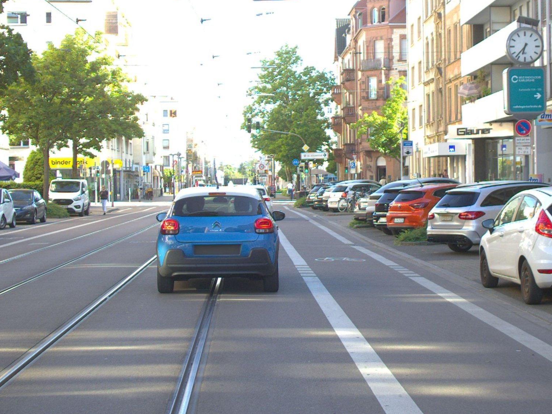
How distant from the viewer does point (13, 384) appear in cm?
936

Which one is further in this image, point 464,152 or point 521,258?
point 464,152

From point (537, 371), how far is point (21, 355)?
4.42 meters

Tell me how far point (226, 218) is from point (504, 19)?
4571 cm

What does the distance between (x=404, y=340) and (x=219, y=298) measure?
4808mm

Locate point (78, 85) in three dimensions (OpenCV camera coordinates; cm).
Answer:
(-1116, -681, 7043)

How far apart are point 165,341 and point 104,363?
145 cm

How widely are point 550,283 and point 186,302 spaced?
4.49 meters

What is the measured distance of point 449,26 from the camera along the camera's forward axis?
258 feet

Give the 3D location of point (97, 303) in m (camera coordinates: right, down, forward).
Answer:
(-2.22, 1.20, 15.55)

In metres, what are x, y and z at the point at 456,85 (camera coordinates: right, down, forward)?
(10.99, -7.38, 76.08)

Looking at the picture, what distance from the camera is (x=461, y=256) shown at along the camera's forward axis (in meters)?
25.0

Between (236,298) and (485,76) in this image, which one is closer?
(236,298)

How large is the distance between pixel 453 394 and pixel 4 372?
11.9 ft

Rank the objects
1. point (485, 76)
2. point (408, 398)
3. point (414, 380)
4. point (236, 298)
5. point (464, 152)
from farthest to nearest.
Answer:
point (464, 152), point (485, 76), point (236, 298), point (414, 380), point (408, 398)

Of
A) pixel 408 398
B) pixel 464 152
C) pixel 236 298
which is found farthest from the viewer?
pixel 464 152

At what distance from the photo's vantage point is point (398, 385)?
945 centimetres

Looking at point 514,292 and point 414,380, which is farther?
point 514,292

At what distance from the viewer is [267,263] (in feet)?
54.3

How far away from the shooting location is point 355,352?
11.1 metres

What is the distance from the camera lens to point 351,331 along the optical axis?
12.6 metres

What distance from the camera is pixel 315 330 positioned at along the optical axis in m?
12.7

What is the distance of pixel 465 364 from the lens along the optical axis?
1052cm
